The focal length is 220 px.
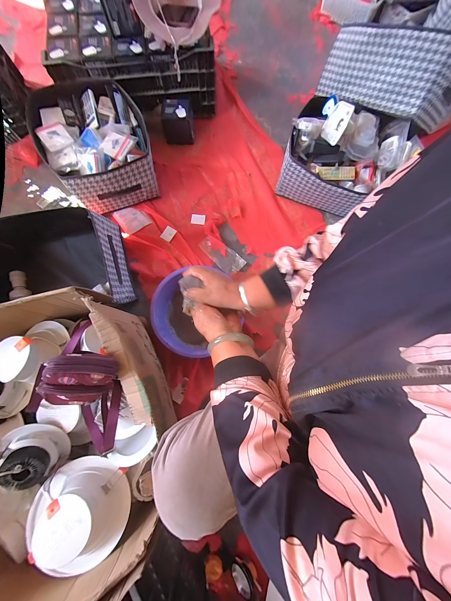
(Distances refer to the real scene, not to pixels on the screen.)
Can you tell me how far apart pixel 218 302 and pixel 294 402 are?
0.21 m

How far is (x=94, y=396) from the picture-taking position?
0.43 m

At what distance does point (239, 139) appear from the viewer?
1.01 m

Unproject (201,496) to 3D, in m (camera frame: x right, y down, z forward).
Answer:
(-0.030, 0.238, 0.267)

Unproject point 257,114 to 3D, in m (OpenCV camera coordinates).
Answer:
(0.156, -0.897, 1.065)

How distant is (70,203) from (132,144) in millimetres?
333

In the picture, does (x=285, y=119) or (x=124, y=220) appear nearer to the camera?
(x=124, y=220)

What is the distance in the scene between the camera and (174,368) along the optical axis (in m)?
0.75

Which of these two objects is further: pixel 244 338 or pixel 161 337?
pixel 161 337

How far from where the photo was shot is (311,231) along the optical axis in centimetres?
90.2

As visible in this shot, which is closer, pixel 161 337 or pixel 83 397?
pixel 83 397

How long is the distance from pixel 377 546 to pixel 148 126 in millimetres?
1281

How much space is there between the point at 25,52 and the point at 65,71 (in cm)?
79.0

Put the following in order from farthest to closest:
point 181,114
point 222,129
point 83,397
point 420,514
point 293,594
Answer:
point 222,129, point 181,114, point 83,397, point 293,594, point 420,514

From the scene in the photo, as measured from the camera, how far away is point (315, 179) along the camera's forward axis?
757 millimetres

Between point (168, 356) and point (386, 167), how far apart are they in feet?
3.22

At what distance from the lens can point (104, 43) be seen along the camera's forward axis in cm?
83.7

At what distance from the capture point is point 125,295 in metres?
0.73

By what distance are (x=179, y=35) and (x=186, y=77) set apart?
0.373 feet

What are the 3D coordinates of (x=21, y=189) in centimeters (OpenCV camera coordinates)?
(-86.4, -47.2, 93.8)

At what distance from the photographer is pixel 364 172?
79.1cm

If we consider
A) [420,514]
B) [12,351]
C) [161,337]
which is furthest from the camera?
[161,337]

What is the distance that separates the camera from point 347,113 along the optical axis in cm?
68.1
